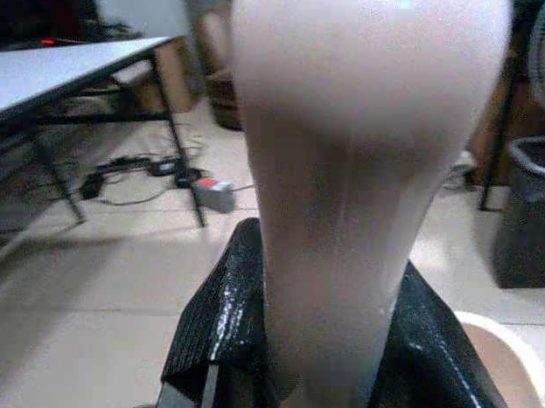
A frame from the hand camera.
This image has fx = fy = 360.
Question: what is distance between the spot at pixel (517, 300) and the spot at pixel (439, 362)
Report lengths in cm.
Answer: ~106.3 centimetres

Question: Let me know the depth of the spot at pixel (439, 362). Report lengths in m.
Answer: ~0.051 metres

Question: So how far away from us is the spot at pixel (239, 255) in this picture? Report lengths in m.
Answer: ~0.063 metres

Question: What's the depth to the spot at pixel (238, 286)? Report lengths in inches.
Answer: ~2.3 inches

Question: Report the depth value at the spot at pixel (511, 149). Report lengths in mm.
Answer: ~952 millimetres

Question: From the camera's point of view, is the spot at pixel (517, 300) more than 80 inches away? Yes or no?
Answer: no

